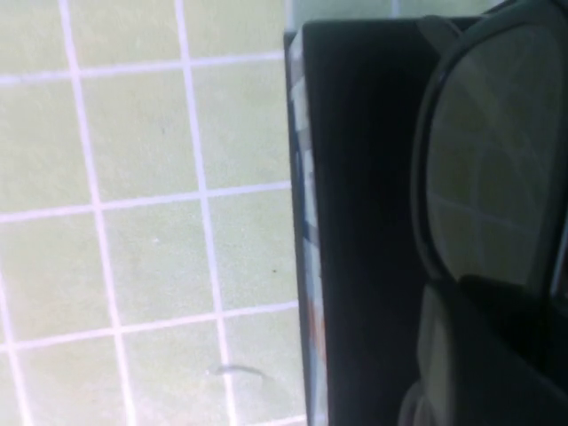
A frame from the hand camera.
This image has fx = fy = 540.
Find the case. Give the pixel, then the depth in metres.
(x=356, y=266), 0.21 meters
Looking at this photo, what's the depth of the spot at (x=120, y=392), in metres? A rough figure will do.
0.21 meters
